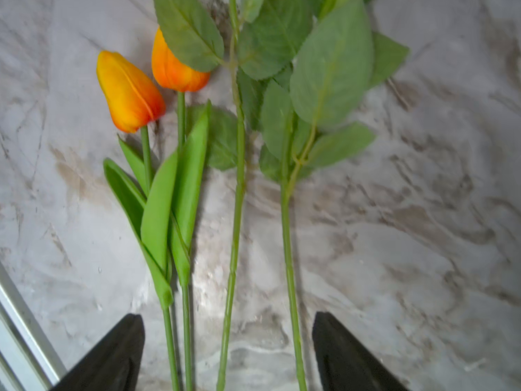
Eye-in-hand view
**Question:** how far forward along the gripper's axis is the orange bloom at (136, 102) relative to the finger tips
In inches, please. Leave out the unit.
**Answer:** 3.3

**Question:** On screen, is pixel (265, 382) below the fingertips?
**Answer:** yes

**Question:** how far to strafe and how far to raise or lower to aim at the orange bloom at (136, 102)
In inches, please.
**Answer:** left: 2.3, up: 2.8

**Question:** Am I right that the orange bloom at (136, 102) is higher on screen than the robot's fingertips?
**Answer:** yes

